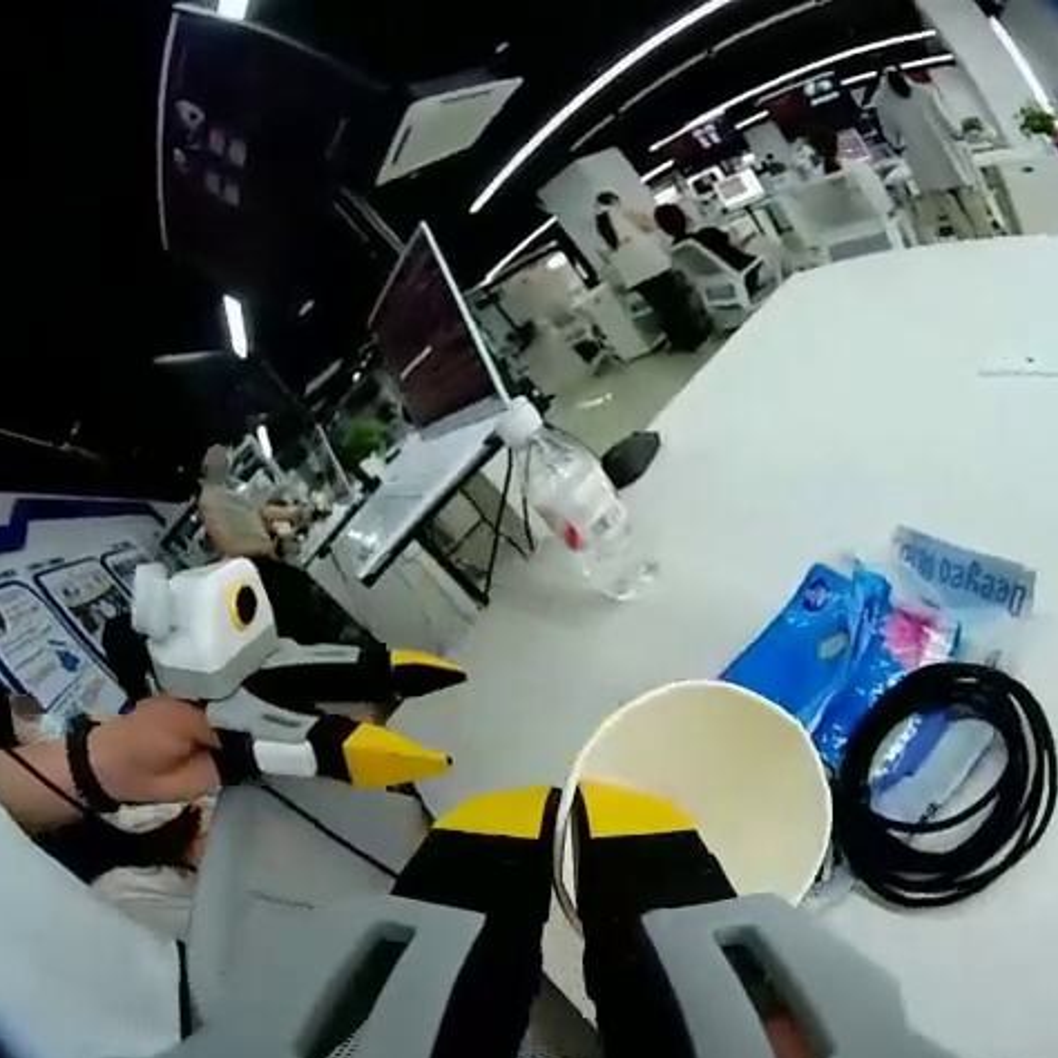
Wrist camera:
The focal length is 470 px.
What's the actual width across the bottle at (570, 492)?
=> 5.5 cm.
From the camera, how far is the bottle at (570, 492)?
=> 33.0 cm.
